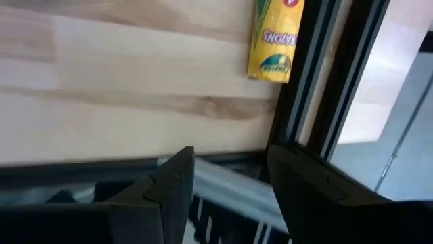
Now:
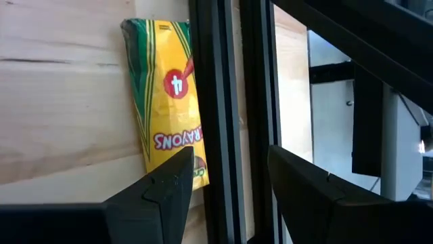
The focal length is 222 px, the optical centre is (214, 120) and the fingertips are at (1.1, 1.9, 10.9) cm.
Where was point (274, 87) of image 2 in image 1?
[374, 24]
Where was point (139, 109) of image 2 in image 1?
[259, 8]
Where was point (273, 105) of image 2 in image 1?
[366, 43]
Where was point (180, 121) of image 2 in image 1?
[285, 25]
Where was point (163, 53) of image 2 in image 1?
out of view
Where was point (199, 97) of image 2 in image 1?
[303, 13]
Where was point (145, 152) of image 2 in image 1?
[252, 43]
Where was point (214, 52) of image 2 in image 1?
out of view
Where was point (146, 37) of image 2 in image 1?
out of view
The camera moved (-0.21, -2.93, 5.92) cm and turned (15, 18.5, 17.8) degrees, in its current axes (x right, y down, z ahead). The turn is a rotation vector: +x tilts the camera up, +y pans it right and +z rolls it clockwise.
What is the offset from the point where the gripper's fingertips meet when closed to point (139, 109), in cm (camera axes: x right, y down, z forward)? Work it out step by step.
Match in image 1: (259, 8)
Lens distortion: small
Corrected for the turn = (259, 8) rotated by (-15, -18.5, -17.8) degrees = (162, 76)
Shift in y = 76 - 109 = -33 px
Pixels from centre = 76 - 120 = -44 px
Depth = (focal length * move down - pixels from centre * move ahead) / shift = (222 * (-2.93) - (-44) * 5.92) / (-33) = (-650.46 - (-260.48)) / (-33) = -389.98 / (-33) = 11.8 cm
Right of the camera = (x - centre x) * depth / focal length = (139 - 214) * 11.8 / 222 = -4.0 cm
Down from the camera = (y - centre y) * depth / focal length = (109 - 120) * 11.8 / 222 = -0.6 cm
Offset = (right, down, depth) - fingertips = (-4.0, -0.6, 11.8) - (1.1, 1.9, 10.9) = (-5.1, -2.5, 0.9) cm
Between the fingers? no
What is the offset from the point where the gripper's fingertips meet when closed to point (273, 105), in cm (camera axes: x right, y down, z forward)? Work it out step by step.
Match in image 1: (366, 43)
Lens distortion: small, but the shift is too small to rely on once the turn is undone
Depth ≈ 19.2 cm
Right of the camera = (x - centre x) * depth / focal length = (273 - 214) * 19.2 / 222 = 5.1 cm
Down from the camera = (y - centre y) * depth / focal length = (105 - 120) * 19.2 / 222 = -1.3 cm
Offset = (right, down, depth) - fingertips = (5.1, -1.3, 19.2) - (1.1, 1.9, 10.9) = (4.0, -3.2, 8.3) cm
Between the fingers? no
